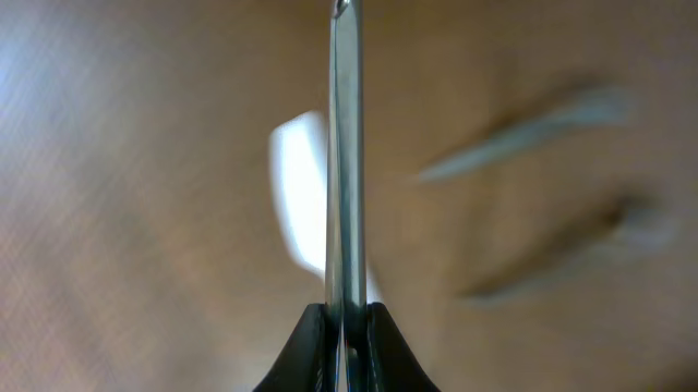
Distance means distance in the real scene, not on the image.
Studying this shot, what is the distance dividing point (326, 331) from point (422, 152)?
136 mm

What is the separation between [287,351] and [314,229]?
123 mm

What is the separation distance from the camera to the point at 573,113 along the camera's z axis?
0.22 m

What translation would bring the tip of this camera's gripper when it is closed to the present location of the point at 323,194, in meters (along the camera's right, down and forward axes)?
(-0.013, -0.035, 0.094)

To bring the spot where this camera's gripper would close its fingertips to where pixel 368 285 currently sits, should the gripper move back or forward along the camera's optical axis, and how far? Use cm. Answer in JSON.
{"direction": "forward", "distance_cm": 10.5}

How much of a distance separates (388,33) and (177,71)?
0.11 metres

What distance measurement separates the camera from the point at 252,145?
0.18 metres

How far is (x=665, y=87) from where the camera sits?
0.750ft

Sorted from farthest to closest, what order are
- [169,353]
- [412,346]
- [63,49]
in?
[412,346] → [169,353] → [63,49]

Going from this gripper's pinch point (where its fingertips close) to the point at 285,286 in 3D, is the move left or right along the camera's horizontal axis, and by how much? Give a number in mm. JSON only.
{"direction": "left", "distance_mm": 34}

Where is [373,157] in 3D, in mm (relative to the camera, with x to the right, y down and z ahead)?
(13, -21, 193)

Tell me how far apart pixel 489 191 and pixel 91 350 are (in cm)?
22.8

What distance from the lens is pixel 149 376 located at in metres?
0.18

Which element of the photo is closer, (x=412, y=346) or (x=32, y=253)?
(x=32, y=253)

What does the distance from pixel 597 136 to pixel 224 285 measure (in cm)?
24.0

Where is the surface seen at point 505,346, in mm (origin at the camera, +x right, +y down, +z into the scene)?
(98, 95, 222)

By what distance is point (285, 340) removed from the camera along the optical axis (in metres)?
0.19

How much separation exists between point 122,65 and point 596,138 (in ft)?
0.88

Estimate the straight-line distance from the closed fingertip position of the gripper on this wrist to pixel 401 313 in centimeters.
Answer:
12.0

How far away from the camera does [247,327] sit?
18.8 cm

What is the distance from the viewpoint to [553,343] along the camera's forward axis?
0.23m

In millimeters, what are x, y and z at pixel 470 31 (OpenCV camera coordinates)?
(68, -93, 198)

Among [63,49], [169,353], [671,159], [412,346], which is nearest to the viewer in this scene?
[63,49]

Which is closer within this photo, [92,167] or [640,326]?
[92,167]

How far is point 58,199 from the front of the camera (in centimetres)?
16.5

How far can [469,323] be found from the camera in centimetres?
21.5

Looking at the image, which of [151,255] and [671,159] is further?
[671,159]
